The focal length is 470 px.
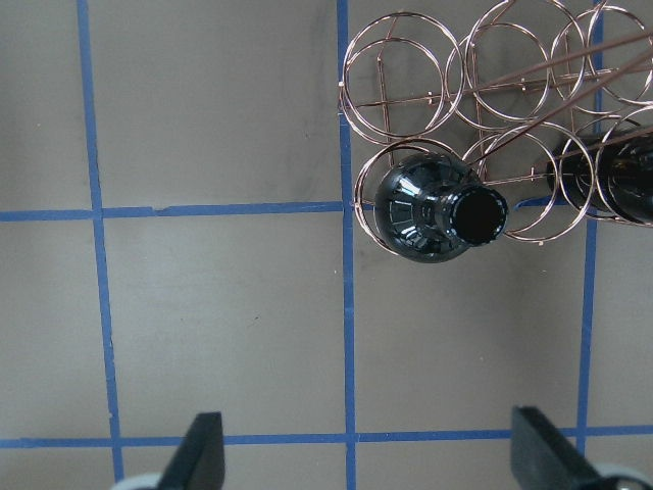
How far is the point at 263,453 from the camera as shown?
49.1 cm

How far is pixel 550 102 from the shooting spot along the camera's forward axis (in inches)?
17.41

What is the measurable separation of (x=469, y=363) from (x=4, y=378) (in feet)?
1.57

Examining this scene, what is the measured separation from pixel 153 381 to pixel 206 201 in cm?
19.3

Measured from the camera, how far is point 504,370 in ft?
1.57

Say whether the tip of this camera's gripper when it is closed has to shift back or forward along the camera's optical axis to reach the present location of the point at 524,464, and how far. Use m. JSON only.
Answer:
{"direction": "back", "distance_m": 0.024}

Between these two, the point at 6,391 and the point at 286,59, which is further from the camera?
the point at 6,391

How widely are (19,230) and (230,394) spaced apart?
0.27 meters

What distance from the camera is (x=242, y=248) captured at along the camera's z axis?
465 millimetres

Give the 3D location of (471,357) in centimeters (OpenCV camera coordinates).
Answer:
(14.1, 11.7, 47.7)

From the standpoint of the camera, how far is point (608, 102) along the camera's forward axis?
1.461 ft

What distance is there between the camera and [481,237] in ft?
0.67

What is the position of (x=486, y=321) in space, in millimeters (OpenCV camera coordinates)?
(153, 79, 471)

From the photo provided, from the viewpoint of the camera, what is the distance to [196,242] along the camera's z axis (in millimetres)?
465

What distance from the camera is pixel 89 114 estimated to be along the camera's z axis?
1.476 feet

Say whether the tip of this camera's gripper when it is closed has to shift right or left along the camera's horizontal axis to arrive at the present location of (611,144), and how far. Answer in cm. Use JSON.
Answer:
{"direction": "right", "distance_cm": 18.3}

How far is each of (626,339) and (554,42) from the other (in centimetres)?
29.9

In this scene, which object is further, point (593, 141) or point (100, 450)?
point (100, 450)

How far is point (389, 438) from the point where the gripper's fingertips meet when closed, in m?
0.36

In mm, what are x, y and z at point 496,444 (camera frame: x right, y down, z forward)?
(170, 210, 488)

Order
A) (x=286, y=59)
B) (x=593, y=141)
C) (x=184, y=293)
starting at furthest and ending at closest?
1. (x=184, y=293)
2. (x=286, y=59)
3. (x=593, y=141)

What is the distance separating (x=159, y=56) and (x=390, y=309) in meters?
0.33

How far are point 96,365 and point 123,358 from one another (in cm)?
3.0

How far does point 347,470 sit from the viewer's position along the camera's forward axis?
0.49 m

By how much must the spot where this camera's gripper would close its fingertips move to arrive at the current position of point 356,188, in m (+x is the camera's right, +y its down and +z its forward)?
(0.010, -0.107, 0.250)

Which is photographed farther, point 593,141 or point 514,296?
point 514,296

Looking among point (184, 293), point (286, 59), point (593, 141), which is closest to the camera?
point (593, 141)
